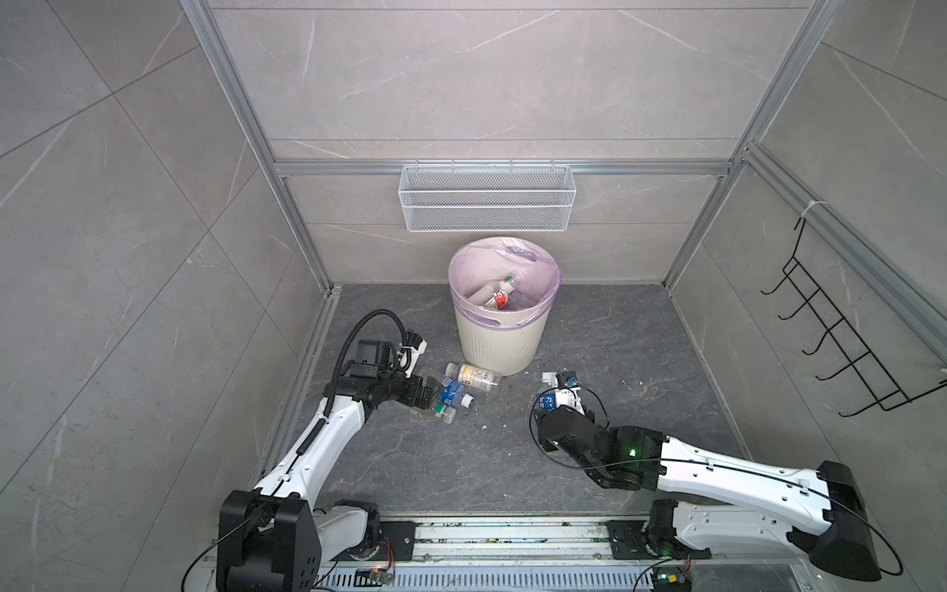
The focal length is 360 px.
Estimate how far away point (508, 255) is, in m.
0.95
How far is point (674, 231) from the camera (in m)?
1.11
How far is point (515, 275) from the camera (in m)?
0.98
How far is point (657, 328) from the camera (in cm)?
111.7
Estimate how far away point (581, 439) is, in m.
0.53
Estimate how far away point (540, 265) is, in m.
0.91
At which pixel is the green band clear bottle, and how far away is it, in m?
(448, 415), 0.885 m
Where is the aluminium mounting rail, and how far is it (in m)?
(564, 539), 0.765 m
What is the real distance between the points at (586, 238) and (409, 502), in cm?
88.5
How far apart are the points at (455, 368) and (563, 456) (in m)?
0.35
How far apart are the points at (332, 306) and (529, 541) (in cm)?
89.8
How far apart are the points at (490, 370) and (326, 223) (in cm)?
66.0
